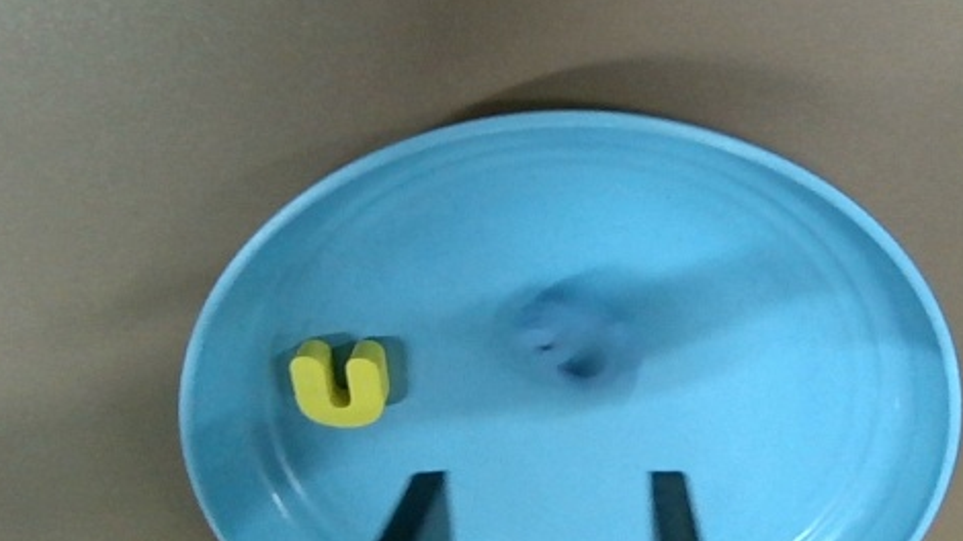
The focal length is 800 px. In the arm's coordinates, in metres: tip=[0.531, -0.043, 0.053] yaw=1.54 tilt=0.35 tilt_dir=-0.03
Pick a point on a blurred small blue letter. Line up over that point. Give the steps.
Blurred small blue letter: pixel (570, 339)
Spot straight below the gripper: (557, 354)
Offset right in the picture: about 0.004 m
Offset up in the picture: about 0.005 m
Picture right, in the arm's axes = (cos(yaw), sin(yaw)) = (cos(1.54), sin(1.54)) = (0.031, 1.000)
Picture up, in the arm's axes = (-sin(yaw), cos(yaw)) = (-1.000, 0.031)
Move = offset right * picture right + offset up * picture up = 0.004 * (0.031, 1.000) + 0.005 * (-1.000, 0.031) = (-0.005, 0.004) m
Goal = tip + move = (0.531, -0.043) + (-0.005, 0.004) = (0.526, -0.039) m
Distance to move = sqrt((-0.005)^2 + 0.004^2) = 0.006 m
Already lined up (within 0.02 m)? 0.006 < 0.02, so yes
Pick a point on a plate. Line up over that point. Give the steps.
Plate: pixel (802, 320)
Spot straight below the gripper: (557, 354)
Offset right in the picture: about 0.065 m
Offset up in the picture: about 0.009 m
Picture right, in the arm's axes = (cos(yaw), sin(yaw)) = (cos(1.54), sin(1.54)) = (0.031, 1.000)
Picture up, in the arm's axes = (-sin(yaw), cos(yaw)) = (-1.000, 0.031)
Move = offset right * picture right + offset up * picture up = 0.065 * (0.031, 1.000) + 0.009 * (-1.000, 0.031) = (-0.007, 0.065) m
Goal = tip + move = (0.531, -0.043) + (-0.007, 0.065) = (0.524, 0.022) m
Distance to move = sqrt((-0.007)^2 + 0.065^2) = 0.065 m
Already lined up (within 0.02 m)? 0.065 >= 0.02, so no
